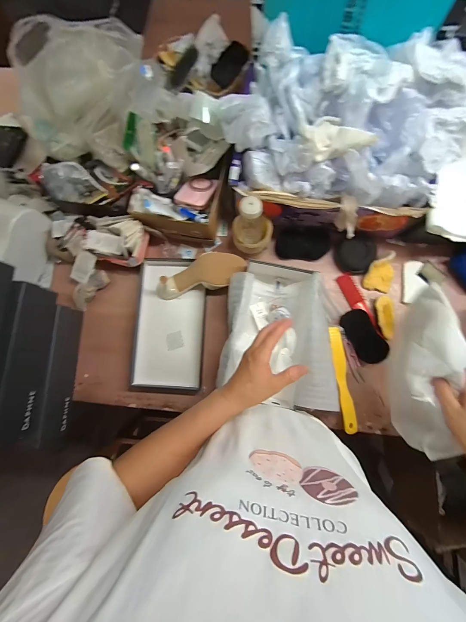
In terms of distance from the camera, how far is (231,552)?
7.80 inches

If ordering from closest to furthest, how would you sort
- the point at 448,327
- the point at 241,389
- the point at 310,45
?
the point at 241,389 < the point at 448,327 < the point at 310,45

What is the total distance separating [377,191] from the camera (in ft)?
1.58

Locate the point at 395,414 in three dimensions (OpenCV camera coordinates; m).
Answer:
(0.326, 0.208, 0.536)

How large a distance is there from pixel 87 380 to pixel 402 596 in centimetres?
66.6

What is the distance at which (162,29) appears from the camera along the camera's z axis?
73.4 cm

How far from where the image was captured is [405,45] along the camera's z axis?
0.44 m

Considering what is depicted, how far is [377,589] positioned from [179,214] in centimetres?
61.4

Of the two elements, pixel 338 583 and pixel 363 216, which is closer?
pixel 338 583

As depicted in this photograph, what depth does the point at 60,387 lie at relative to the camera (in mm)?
601

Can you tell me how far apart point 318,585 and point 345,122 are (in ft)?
2.03

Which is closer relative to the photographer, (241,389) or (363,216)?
(241,389)

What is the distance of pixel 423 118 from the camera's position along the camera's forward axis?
463 millimetres

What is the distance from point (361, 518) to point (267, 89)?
69.9 centimetres

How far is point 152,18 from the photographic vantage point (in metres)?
0.76

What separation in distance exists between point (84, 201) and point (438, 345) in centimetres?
79.6

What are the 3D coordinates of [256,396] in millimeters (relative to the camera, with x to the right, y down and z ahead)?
(34, 123, 382)

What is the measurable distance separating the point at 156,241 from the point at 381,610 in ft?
2.31

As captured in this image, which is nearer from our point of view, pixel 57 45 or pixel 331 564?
pixel 331 564

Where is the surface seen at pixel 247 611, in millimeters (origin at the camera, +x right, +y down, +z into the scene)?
(9, 192, 170)

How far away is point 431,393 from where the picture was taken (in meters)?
0.44

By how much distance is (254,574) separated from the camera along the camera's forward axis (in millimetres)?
188

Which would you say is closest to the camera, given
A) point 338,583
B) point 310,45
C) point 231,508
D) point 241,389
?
point 338,583
